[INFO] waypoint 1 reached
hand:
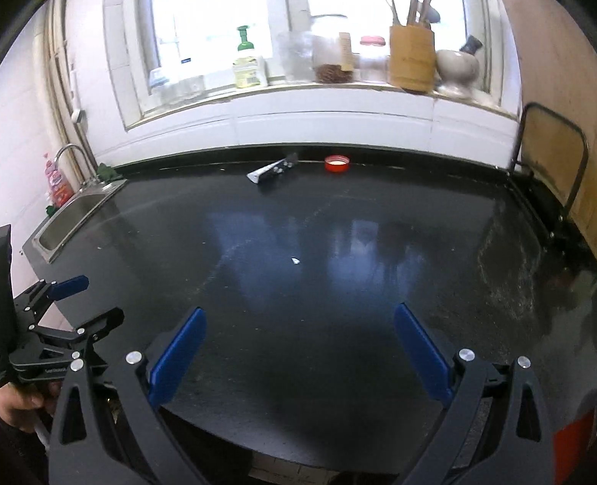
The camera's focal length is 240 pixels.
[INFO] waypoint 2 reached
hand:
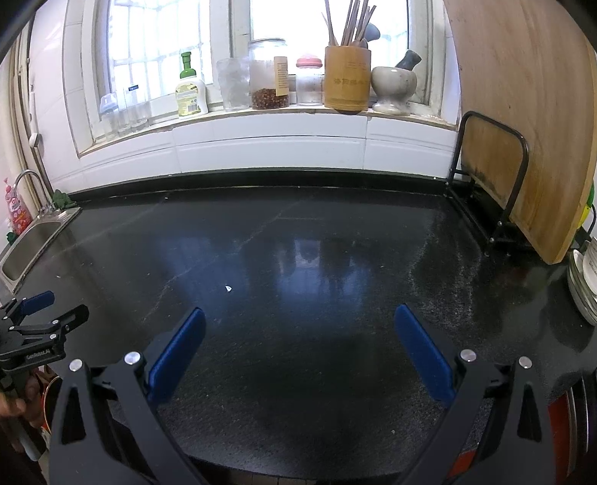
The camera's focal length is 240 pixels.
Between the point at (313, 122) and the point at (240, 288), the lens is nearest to the point at (240, 288).
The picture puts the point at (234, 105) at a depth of 0.45 meters.
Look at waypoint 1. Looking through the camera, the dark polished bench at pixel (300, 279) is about 0.27 meters away.
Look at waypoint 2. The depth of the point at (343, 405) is 0.18 meters.
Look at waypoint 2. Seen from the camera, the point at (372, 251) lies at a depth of 0.35 meters.
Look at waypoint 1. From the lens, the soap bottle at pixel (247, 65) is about 0.42 meters away.
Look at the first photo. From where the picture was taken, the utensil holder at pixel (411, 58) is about 0.29 meters away.
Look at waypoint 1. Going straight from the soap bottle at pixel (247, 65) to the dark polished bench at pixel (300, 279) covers 0.49 meters.
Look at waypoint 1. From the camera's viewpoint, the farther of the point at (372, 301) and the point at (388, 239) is the point at (388, 239).
